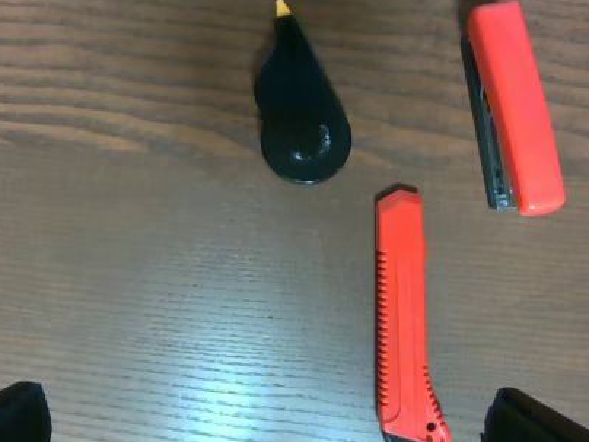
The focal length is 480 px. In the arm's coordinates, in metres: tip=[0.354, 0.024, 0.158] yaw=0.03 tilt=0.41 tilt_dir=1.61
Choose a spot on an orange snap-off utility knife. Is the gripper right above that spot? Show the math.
Orange snap-off utility knife: pixel (414, 426)
Spot straight below the gripper: (263, 288)
Gap right in the picture: about 0.082 m
Gap up in the picture: about -0.071 m
Picture right, in the arm's axes = (cos(yaw), sin(yaw)) = (cos(0.03), sin(0.03)) = (1.000, 0.030)
Picture up, in the arm's axes = (-sin(yaw), cos(yaw)) = (-0.030, 1.000)
Move = gap right * picture right + gap up * picture up = 0.082 * (1.000, 0.030) + (-0.071) * (-0.030, 1.000) = (0.084, -0.069) m
Goal = tip + move = (0.354, 0.024) + (0.084, -0.069) = (0.438, -0.045) m
Distance to move = sqrt(0.084^2 + (-0.069)^2) = 0.109 m
Lined up (within 0.02 m)? 0.109 >= 0.02, so no
